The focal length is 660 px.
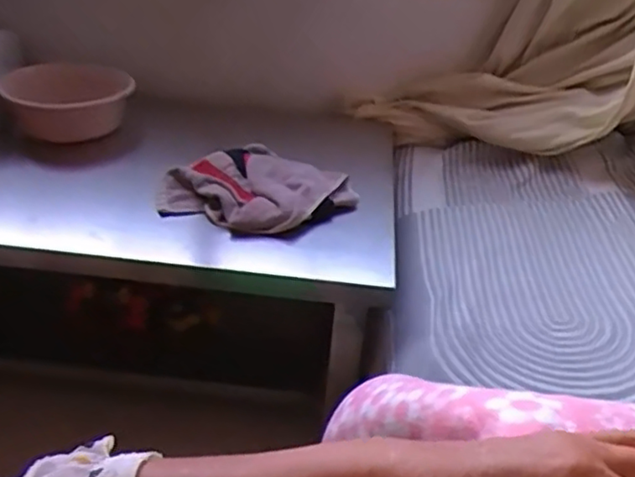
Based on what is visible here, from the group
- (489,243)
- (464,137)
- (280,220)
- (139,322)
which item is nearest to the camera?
(280,220)

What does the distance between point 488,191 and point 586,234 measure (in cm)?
21.4

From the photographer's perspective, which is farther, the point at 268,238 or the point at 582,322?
the point at 268,238

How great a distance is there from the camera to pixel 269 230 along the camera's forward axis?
1017mm

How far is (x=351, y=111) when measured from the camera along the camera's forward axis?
154.8 centimetres

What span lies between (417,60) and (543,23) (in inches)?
10.73

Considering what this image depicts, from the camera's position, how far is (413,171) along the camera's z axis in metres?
1.350

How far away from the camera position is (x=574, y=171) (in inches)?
51.49

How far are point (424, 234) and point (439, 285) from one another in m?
0.165

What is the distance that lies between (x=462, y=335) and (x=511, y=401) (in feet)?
1.576

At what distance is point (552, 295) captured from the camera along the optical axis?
967mm

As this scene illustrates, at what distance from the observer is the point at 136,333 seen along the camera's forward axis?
1301mm

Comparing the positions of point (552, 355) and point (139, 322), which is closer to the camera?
point (552, 355)

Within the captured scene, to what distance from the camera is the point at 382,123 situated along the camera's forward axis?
155.4 centimetres

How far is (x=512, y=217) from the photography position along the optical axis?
1189 mm

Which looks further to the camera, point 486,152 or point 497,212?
point 486,152

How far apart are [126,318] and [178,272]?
15.46 inches

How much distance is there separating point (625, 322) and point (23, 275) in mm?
923

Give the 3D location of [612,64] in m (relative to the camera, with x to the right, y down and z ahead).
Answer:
(0.607, -0.358, 1.359)

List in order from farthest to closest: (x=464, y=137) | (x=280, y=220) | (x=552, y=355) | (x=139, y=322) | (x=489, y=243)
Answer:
1. (x=464, y=137)
2. (x=139, y=322)
3. (x=489, y=243)
4. (x=280, y=220)
5. (x=552, y=355)

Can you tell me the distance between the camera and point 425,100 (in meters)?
1.485

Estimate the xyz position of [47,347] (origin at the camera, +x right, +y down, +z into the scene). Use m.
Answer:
(-0.519, 0.209, 1.271)

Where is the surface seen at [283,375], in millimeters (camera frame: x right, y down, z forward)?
(-74, 297, 1431)
